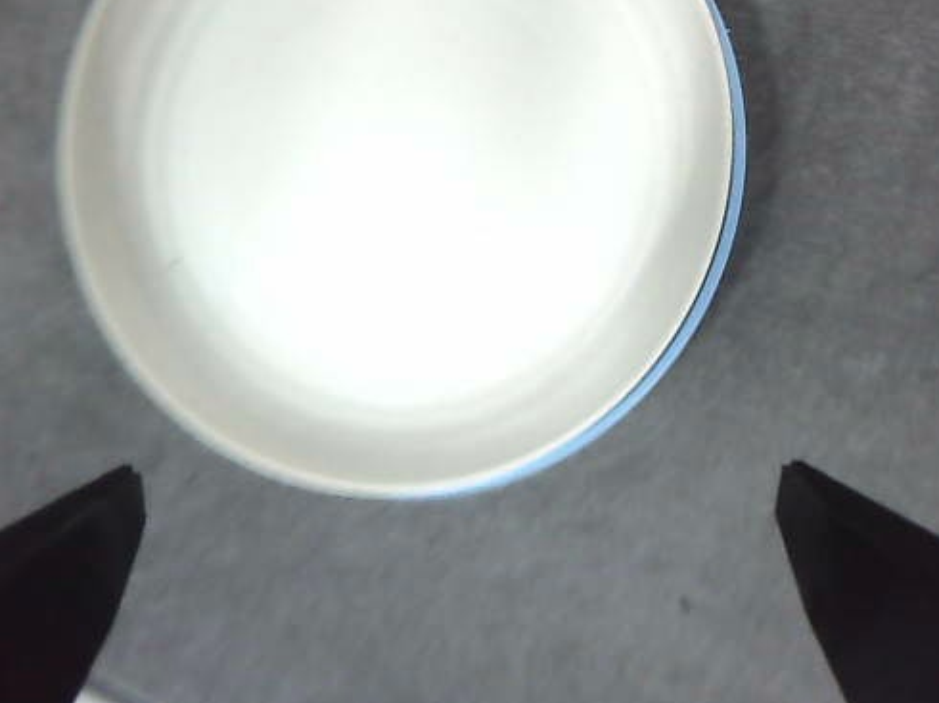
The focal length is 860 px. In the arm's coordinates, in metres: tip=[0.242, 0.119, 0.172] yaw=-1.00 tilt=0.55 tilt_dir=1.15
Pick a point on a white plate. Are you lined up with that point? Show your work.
White plate: at (397, 144)
Spot straight below the gripper: (604, 423)
Error right in the picture ≈ -0.068 m
Error up in the picture ≈ 0.088 m
Picture right, in the arm's axes = (cos(yaw), sin(yaw)) = (cos(-1.00), sin(-1.00)) = (0.540, -0.841)
Picture up, in the arm's axes = (-sin(yaw), cos(yaw)) = (0.841, 0.540)
Move = error right × picture right + error up × picture up = -0.068 × (0.540, -0.841) + 0.088 × (0.841, 0.540) = (0.037, 0.105) m
Target = tip + move = (0.242, 0.119) + (0.037, 0.105) = (0.279, 0.224) m
Distance to move = √(0.037² + 0.105²) = 0.111 m
Lined up (within 0.02 m)? 0.111 ≥ 0.02, so no
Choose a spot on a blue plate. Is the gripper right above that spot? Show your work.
Blue plate: at (731, 115)
Spot straight below the gripper: (604, 423)
Error right in the picture ≈ 0.035 m
Error up in the picture ≈ 0.087 m
Picture right, in the arm's axes = (cos(yaw), sin(yaw)) = (cos(-1.00), sin(-1.00)) = (0.540, -0.841)
Picture up, in the arm's axes = (-sin(yaw), cos(yaw)) = (0.841, 0.540)
Move = error right × picture right + error up × picture up = 0.035 × (0.540, -0.841) + 0.087 × (0.841, 0.540) = (0.092, 0.018) m
Target = tip + move = (0.242, 0.119) + (0.092, 0.018) = (0.334, 0.137) m
Distance to move = √(0.092² + 0.018²) = 0.094 m
Lined up (within 0.02 m)? 0.094 ≥ 0.02, so no
